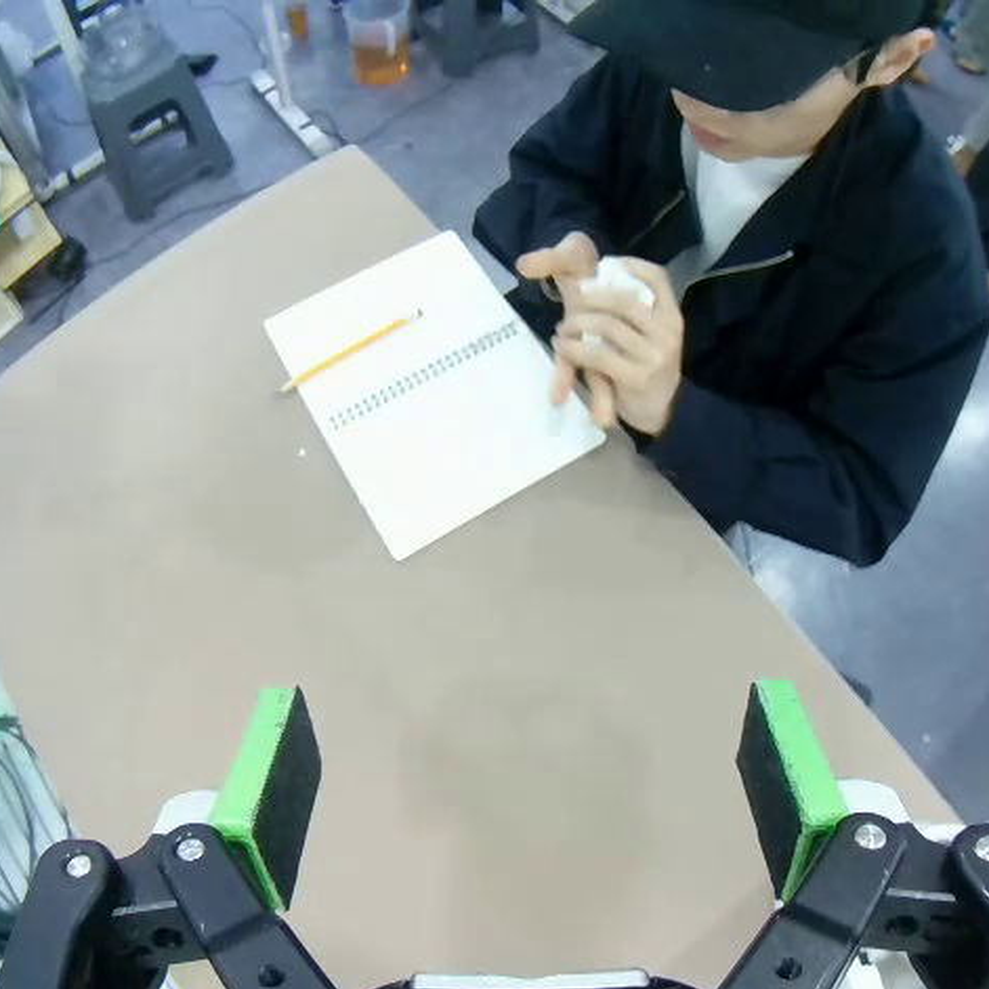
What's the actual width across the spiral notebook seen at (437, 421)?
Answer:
20.8 cm
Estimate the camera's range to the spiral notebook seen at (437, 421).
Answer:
65.3 cm
